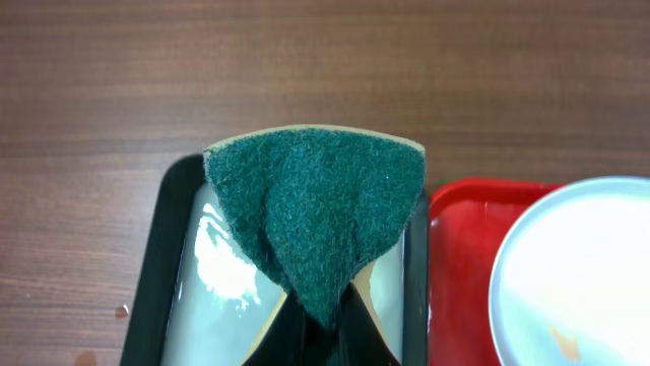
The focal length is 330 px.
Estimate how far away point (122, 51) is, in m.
0.32
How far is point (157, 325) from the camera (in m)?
0.23
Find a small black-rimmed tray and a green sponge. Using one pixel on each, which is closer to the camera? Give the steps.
Small black-rimmed tray: at (208, 301), depth ≈ 24.6 cm
Green sponge: at (317, 184), depth ≈ 8.0 cm
Comparison: 8.0 < 24.6
Closer: green sponge
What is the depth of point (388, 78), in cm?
29.9
